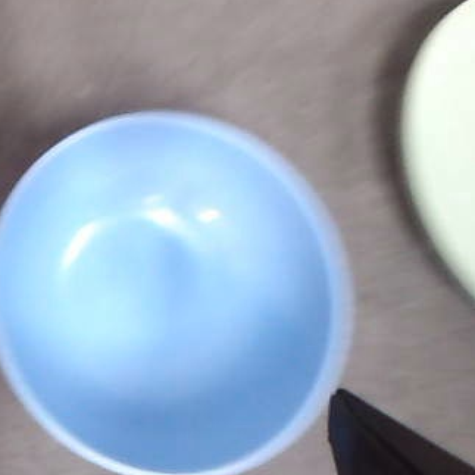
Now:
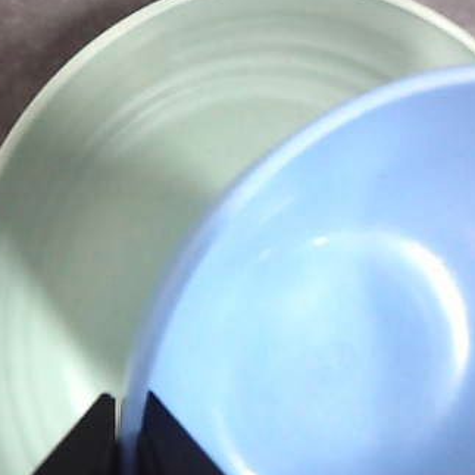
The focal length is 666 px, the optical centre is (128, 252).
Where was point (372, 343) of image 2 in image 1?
out of view
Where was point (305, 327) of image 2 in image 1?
out of view
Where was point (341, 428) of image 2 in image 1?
out of view
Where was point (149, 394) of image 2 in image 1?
on the gripper
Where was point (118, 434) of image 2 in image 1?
on the gripper
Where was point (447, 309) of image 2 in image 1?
out of view
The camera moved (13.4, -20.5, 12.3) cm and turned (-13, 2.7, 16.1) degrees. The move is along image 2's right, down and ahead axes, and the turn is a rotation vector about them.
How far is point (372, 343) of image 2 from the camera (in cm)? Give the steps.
Same point in image 1: out of view, so can't triangulate
Estimated depth ≈ 16.8 cm
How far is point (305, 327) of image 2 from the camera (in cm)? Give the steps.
Same point in image 1: out of view, so can't triangulate
Estimated depth ≈ 16.6 cm
